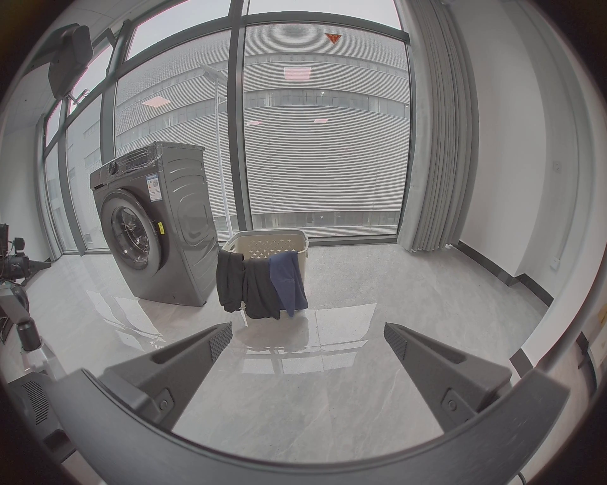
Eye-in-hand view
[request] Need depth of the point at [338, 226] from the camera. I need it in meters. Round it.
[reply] 1.50 meters
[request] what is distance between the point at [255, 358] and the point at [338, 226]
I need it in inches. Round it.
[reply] 49 inches
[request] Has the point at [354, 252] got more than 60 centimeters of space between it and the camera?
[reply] yes
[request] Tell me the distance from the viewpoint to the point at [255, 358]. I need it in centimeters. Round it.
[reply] 57 centimeters
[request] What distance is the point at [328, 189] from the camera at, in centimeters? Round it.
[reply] 135 centimeters
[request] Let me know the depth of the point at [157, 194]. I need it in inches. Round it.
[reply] 20 inches
